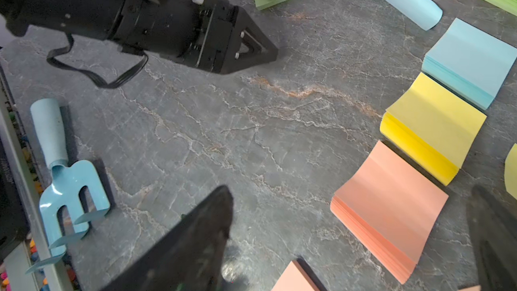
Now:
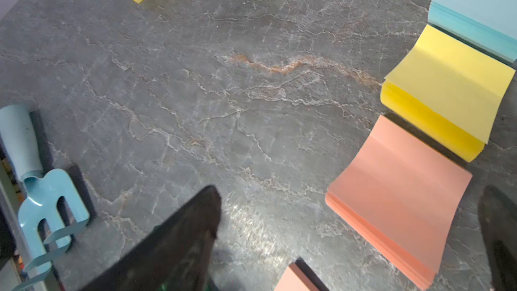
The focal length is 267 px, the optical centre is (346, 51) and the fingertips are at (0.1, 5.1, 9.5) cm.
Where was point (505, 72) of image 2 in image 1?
[479, 117]
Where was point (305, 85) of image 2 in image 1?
[317, 110]
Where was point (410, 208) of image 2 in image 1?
[398, 218]
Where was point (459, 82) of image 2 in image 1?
[443, 121]
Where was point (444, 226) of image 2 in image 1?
[424, 237]
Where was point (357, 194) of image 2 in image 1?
[357, 201]
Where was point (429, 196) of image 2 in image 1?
[414, 210]
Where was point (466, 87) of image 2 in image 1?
[448, 125]
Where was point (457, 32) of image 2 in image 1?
[444, 81]
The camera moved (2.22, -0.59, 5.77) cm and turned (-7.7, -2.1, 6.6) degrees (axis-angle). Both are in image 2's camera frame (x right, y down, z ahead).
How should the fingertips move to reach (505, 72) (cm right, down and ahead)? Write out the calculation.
Match in image 1: (479, 117)
Lens distortion: small
Corrected for the turn = (479, 117) rotated by (7.7, 2.1, -6.6) degrees = (493, 65)
Parallax in x = 493 − 505 = -12 px
Pixels from centre = 493 − 346 = 147 px
Depth = (focal length × move right − pixels from centre × move ahead) / parallax = (267 × 2.22 − 147 × 5.77) / (-12) = (592.74 − 848.19) / (-12) = -255.45 / (-12) = 21.3 cm
Right of the camera = (x − centre x) × depth / focal length = (505 − 346) × 21.3 / 267 = 12.7 cm
Down from the camera = (y − centre y) × depth / focal length = (72 − 51) × 21.3 / 267 = 1.7 cm
Offset = (right, down, depth) − fingertips = (12.7, 1.7, 21.3) − (0.1, 5.1, 9.5) = (12.6, -3.4, 11.8) cm
Between the fingers? no
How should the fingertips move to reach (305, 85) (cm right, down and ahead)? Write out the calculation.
Match in image 1: (317, 110)
Lens distortion: small
Corrected for the turn = (317, 110) rotated by (7.7, 2.1, -6.6) degrees = (332, 75)
Parallax in x = 332 − 305 = 27 px
Pixels from centre = 332 − 346 = -14 px
Depth = (focal length × move right − pixels from centre × move ahead) / parallax = (267 × 2.22 − (-14) × 5.77) / 27 = (592.74 − (-80.78)) / 27 = 673.52 / 27 = 24.9 cm
Right of the camera ≈ -3.8 cm
Down from the camera ≈ 3.0 cm
Offset = (right, down, depth) − fingertips = (-3.8, 3.0, 24.9) − (0.1, 5.1, 9.5) = (-3.9, -2.1, 15.4) cm
Between the fingers? no
